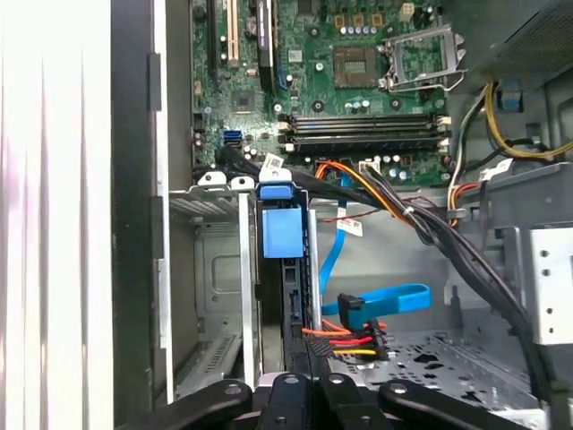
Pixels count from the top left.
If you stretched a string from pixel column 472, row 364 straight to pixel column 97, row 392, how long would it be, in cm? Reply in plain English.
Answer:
Roughly 33.0 centimetres.
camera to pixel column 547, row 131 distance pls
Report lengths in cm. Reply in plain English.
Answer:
Maybe 35.1 centimetres.
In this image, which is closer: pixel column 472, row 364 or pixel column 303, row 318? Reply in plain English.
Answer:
It's pixel column 303, row 318.
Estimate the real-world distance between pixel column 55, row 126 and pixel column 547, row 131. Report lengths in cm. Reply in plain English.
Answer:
About 49.4 centimetres, straight-line.
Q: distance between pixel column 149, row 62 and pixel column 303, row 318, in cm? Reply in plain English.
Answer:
Roughly 15.9 centimetres.
